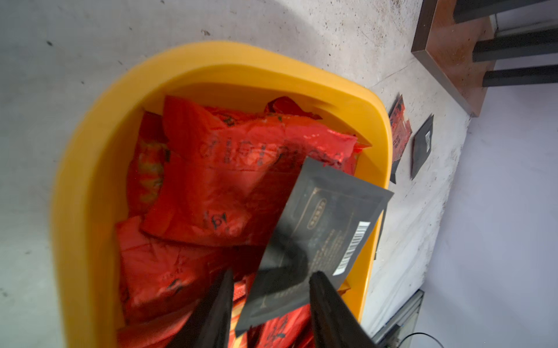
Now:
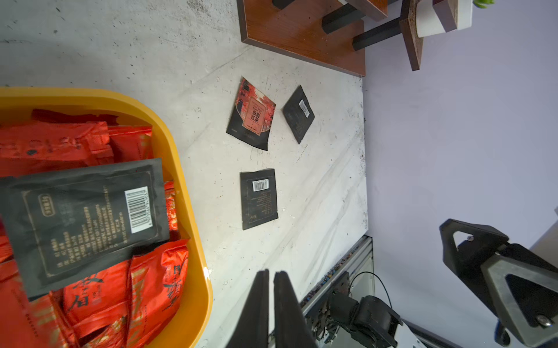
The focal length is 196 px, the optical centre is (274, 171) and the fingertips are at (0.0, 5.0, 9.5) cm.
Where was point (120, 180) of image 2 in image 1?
[364, 207]
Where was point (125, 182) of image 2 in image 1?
[365, 210]
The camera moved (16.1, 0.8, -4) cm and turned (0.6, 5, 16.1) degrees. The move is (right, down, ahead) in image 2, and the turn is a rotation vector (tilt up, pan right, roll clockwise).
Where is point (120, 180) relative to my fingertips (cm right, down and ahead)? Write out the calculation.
In image 1: (364, 207)
Lens distortion: small
Corrected for the turn = (364, 207) rotated by (-0.6, -5, -16.1) degrees = (351, 185)
Disparity in x = 351 - 120 = 231 px
Pixels from centre = 351 - 274 = 77 px
Depth = (focal length * move right - pixels from centre * move ahead) / disparity = (196 * 16.1 - 77 * (-4)) / 231 = (3155.6 - (-308)) / 231 = 3463.6 / 231 = 15.0 cm
Right of the camera = (x - centre x) * depth / focal length = (120 - 274) * 15.0 / 196 = -11.8 cm
Down from the camera = (y - centre y) * depth / focal length = (180 - 171) * 15.0 / 196 = 0.7 cm
Offset = (right, down, depth) - fingertips = (-11.8, 0.7, 15.0) - (0.0, 5.0, 9.5) = (-11.8, -4.3, 5.5) cm
Is that point where the fingertips would close? no
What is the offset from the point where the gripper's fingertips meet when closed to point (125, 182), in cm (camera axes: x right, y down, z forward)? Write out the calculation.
In image 1: (365, 210)
Lens distortion: small
Corrected for the turn = (365, 210) rotated by (-0.6, -5, -16.1) degrees = (352, 187)
Disparity in x = 352 - 125 = 227 px
Pixels from centre = 352 - 274 = 78 px
Depth = (focal length * move right - pixels from centre * move ahead) / disparity = (196 * 16.1 - 78 * (-4)) / 227 = (3155.6 - (-312)) / 227 = 3467.6 / 227 = 15.3 cm
Right of the camera = (x - centre x) * depth / focal length = (125 - 274) * 15.3 / 196 = -11.6 cm
Down from the camera = (y - centre y) * depth / focal length = (182 - 171) * 15.3 / 196 = 0.9 cm
Offset = (right, down, depth) - fingertips = (-11.6, 0.9, 15.3) - (0.0, 5.0, 9.5) = (-11.6, -4.1, 5.8) cm
Is that point where the fingertips would close? no
